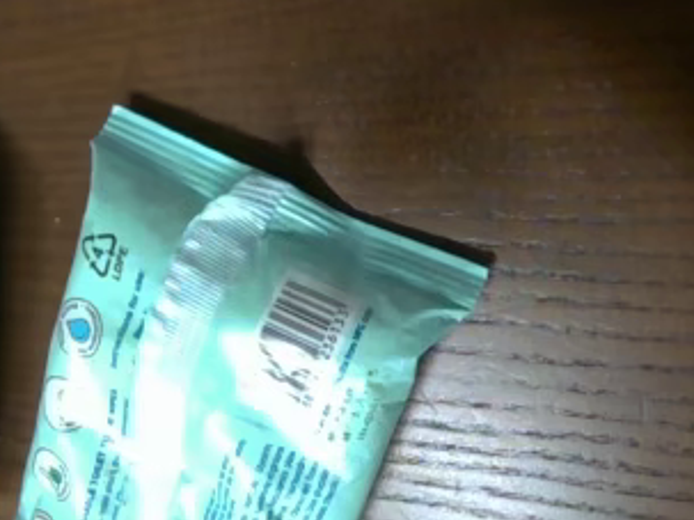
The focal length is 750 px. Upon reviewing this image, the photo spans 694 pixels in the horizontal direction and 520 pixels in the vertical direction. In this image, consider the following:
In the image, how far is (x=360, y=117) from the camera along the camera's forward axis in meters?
0.14

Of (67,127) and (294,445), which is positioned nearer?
(294,445)

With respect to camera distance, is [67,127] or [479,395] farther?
[67,127]

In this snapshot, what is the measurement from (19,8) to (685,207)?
0.15 metres

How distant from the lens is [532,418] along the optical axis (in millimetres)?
145

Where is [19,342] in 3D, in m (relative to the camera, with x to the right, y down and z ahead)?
(-0.085, 0.021, 0.189)

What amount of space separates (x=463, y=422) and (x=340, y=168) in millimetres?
57

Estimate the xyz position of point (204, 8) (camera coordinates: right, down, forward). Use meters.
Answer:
(-0.029, -0.051, 0.151)

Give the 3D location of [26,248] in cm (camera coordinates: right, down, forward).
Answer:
(-8.0, -0.3, 18.2)

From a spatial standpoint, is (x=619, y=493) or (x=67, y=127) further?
(x=67, y=127)

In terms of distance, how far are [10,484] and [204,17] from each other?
0.458 feet

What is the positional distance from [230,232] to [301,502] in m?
0.06

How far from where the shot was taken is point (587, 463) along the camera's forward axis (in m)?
0.14

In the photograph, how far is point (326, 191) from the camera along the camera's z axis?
149 mm

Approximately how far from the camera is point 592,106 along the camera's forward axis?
0.13 meters

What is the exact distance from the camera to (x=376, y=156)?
0.14 meters

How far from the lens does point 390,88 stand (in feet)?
0.46

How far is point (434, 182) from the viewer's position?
0.14 metres

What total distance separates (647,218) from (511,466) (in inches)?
2.18

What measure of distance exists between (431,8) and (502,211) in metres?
0.04

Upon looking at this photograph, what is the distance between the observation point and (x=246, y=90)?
0.498 feet
